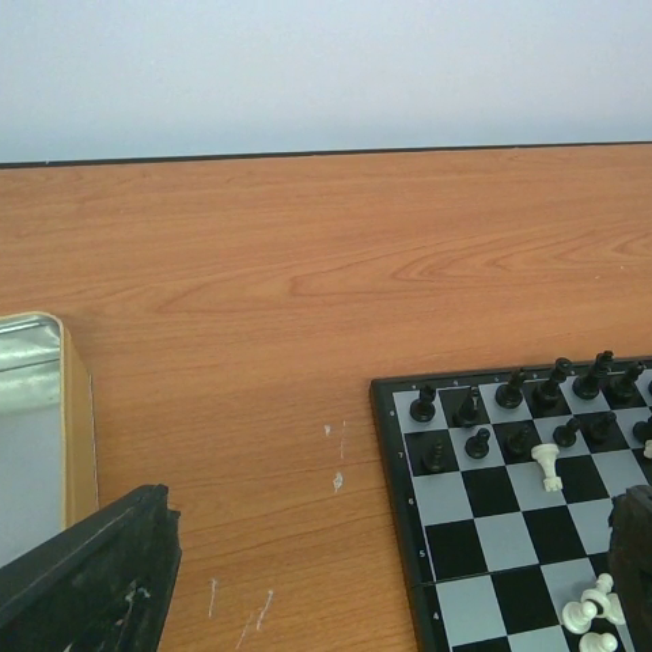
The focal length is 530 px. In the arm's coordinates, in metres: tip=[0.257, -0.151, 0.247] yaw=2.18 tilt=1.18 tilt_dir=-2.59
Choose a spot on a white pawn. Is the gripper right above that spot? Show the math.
White pawn: at (545, 454)
Spot straight below the gripper: below the picture
Gap right in the picture ≈ 0.128 m
Gap up in the picture ≈ 0.134 m
Picture right, in the arm's axes = (cos(yaw), sin(yaw)) = (cos(2.18), sin(2.18)) = (-0.572, 0.820)
Picture up, in the arm's axes = (-sin(yaw), cos(yaw)) = (-0.820, -0.572)
Move = gap right * picture right + gap up * picture up = 0.128 * (-0.572, 0.820) + 0.134 * (-0.820, -0.572) = (-0.183, 0.028) m
New position = tip + move = (0.257, -0.151) + (-0.183, 0.028) = (0.074, -0.123) m
Distance to move = sqrt((-0.183)^2 + 0.028^2) = 0.185 m
Lined up (within 0.02 m)? 0.185 >= 0.02, so no
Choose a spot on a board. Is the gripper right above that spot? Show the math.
Board: at (499, 550)
Spot straight below the gripper: below the picture
Gap right in the picture ≈ 0.093 m
Gap up in the picture ≈ 0.075 m
Picture right, in the arm's axes = (cos(yaw), sin(yaw)) = (cos(2.18), sin(2.18)) = (-0.572, 0.820)
Picture up, in the arm's axes = (-sin(yaw), cos(yaw)) = (-0.820, -0.572)
Move = gap right * picture right + gap up * picture up = 0.093 * (-0.572, 0.820) + 0.075 * (-0.820, -0.572) = (-0.115, 0.033) m
New position = tip + move = (0.257, -0.151) + (-0.115, 0.033) = (0.142, -0.118) m
Distance to move = sqrt((-0.115)^2 + 0.033^2) = 0.120 m
Lined up (within 0.02 m)? 0.120 >= 0.02, so no
